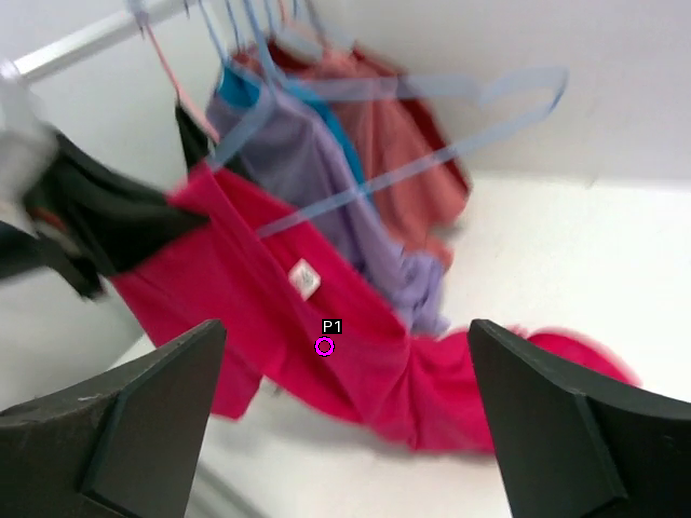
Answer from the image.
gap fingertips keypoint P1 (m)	0.244
